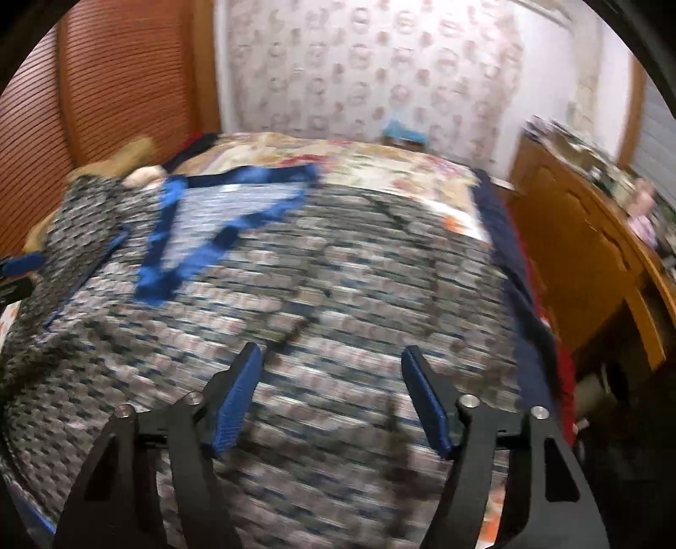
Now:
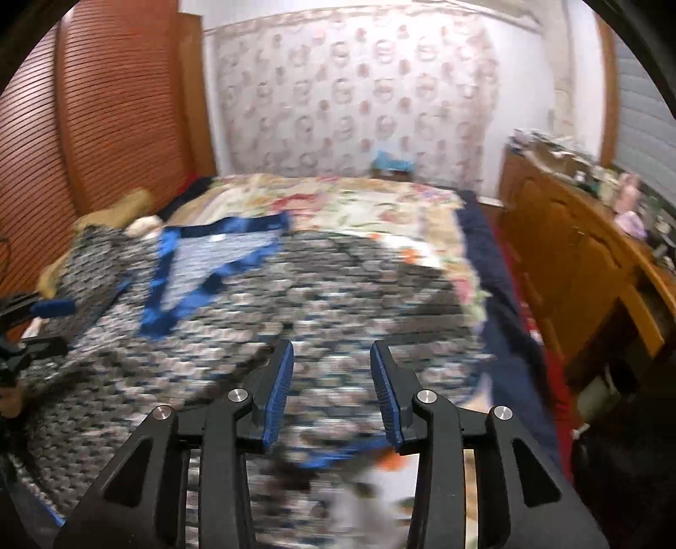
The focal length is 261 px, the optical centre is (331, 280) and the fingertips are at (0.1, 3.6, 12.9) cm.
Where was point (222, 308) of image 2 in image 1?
[239, 268]
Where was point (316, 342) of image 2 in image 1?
[359, 314]
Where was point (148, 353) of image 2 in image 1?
[144, 323]
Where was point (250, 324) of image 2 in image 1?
[276, 289]
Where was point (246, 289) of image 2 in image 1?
[269, 245]
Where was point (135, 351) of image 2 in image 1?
[129, 320]
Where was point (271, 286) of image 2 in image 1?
[300, 243]
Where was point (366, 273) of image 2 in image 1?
[413, 237]
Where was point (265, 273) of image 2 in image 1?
[293, 227]
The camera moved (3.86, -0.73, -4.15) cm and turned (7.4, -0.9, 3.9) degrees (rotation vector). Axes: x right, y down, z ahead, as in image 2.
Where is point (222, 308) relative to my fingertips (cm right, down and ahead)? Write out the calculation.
In image 1: (239, 268)
Lens distortion: too large to triangulate
Depth by eye ~ 25.1 cm
Right of the camera ~ -11.2 cm
Down from the camera ~ 3.0 cm
Offset = (right, down, depth) - fingertips = (-11.2, 3.0, 25.1) - (0.1, 3.6, 12.9) = (-11.3, -0.6, 12.2) cm
Between the fingers? no
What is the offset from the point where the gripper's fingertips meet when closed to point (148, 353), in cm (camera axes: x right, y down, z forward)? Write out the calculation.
In image 1: (144, 323)
Lens distortion: too large to triangulate
Depth by eye ~ 19.8 cm
Right of the camera ~ -17.6 cm
Down from the camera ~ 7.0 cm
Offset = (right, down, depth) - fingertips = (-17.6, 7.0, 19.8) - (0.1, 3.6, 12.9) = (-17.7, 3.4, 6.9) cm
Between the fingers? no
